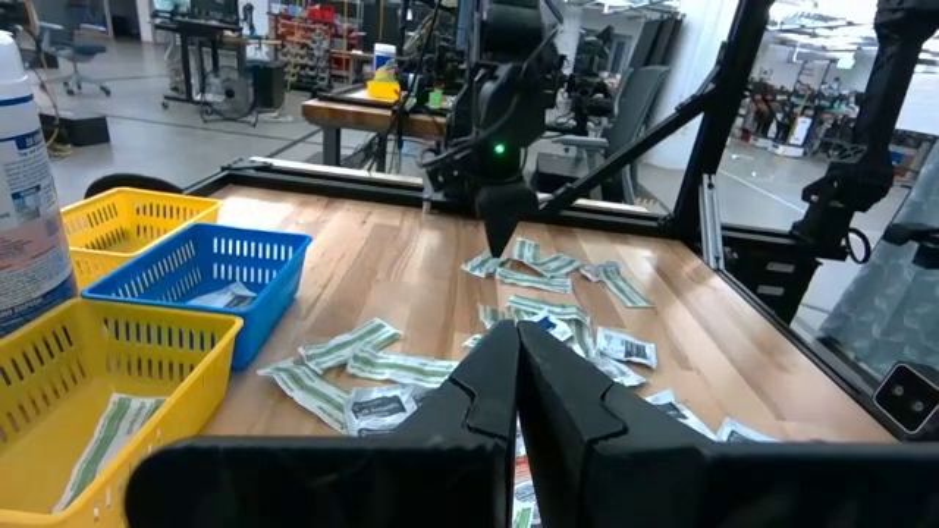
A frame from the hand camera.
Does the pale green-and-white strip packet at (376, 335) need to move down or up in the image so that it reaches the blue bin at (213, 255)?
up
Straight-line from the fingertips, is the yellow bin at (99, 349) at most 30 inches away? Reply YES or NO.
YES
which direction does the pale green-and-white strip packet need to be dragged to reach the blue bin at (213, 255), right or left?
left
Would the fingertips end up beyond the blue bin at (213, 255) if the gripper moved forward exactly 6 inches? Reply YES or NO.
NO
